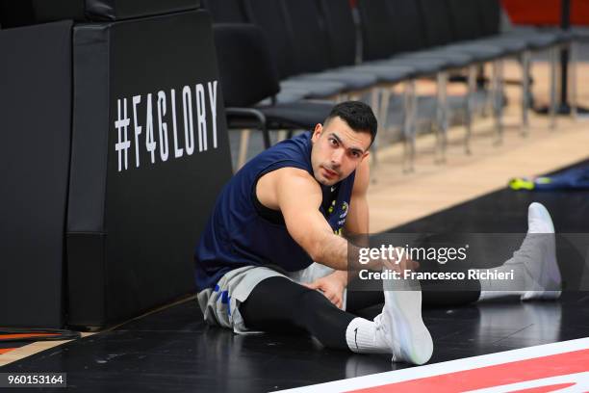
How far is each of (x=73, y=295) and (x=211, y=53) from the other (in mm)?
1607

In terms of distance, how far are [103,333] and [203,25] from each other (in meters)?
1.77

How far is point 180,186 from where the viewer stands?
30.2 ft

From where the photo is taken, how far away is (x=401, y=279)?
6.97 m

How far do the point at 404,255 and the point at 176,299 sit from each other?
2330mm

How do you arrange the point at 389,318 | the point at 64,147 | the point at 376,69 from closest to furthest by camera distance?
the point at 389,318, the point at 64,147, the point at 376,69

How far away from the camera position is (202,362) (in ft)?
24.4

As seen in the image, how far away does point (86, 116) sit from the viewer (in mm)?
8323

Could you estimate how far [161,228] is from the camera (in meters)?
8.98

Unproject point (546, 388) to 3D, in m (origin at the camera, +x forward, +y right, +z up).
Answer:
(6.71, 0.71, -0.55)

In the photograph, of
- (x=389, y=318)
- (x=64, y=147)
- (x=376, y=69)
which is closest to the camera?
(x=389, y=318)

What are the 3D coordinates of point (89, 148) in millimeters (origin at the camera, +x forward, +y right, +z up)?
(8315, -723, 168)

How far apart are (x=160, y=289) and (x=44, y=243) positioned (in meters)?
0.72

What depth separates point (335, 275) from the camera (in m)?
8.08

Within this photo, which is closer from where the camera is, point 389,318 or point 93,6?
point 389,318

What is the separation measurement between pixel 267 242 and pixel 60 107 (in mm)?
911

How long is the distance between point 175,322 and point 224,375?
55.9 inches

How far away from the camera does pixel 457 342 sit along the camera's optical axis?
772 cm

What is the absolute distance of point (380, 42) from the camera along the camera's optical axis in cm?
1686

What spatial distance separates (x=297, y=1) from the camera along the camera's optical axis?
15.3 m

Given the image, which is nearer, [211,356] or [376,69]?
[211,356]

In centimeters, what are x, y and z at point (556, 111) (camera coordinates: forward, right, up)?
(2049, 227, 74)

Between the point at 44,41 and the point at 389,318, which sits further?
the point at 44,41
